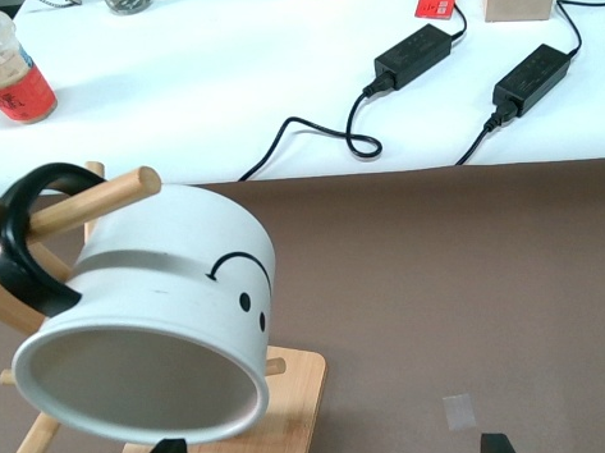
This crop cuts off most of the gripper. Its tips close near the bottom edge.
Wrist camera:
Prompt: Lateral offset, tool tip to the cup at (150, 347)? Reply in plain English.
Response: The lateral move that lines the hand up with the cup at (150, 347) is 8.8 cm left.

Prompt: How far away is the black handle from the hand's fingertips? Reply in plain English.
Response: The straight-line distance between the gripper tips and the black handle is 12.6 cm.

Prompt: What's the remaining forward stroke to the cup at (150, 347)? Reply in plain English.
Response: To be level with the cup at (150, 347), the gripper must still advance 5.9 cm.

